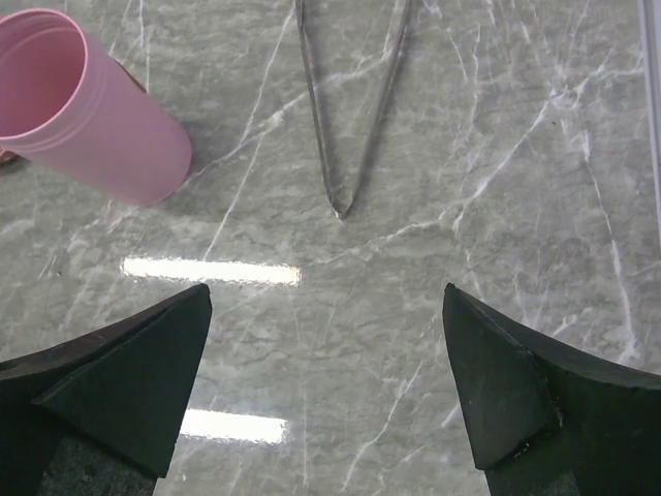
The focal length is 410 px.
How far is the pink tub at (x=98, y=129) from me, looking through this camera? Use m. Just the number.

0.310

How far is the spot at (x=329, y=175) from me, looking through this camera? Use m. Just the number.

0.413

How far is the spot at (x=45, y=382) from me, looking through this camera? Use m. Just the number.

0.068

